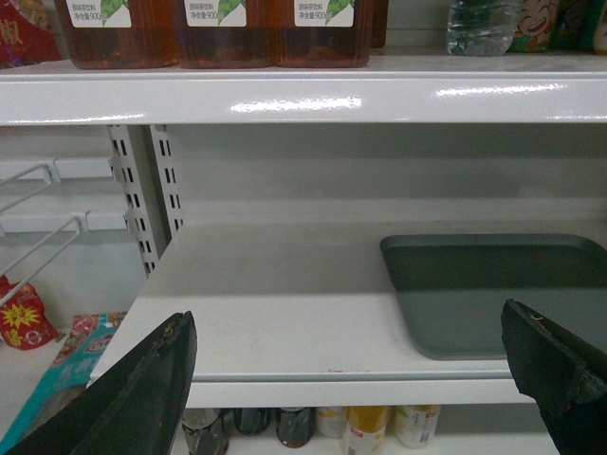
Question: Is the spot at <258, 300> farther from the camera than the spot at <209, 350>, or is it the other way around?
A. the spot at <258, 300>
B. the spot at <209, 350>
Answer: A

Question: Depth of the spot at <339, 99> from the viewer?
A. 0.155m
B. 0.246m
C. 0.392m
D. 0.624m
Answer: B

Question: Would you say the spot at <337, 363> or the spot at <249, 18> is farther from the camera?
A. the spot at <249, 18>
B. the spot at <337, 363>
Answer: B

Question: what is distance between the spot at <209, 350> and the spot at <249, 18>
A. 0.174m
B. 1.253m
C. 0.335m
D. 0.648m
Answer: C

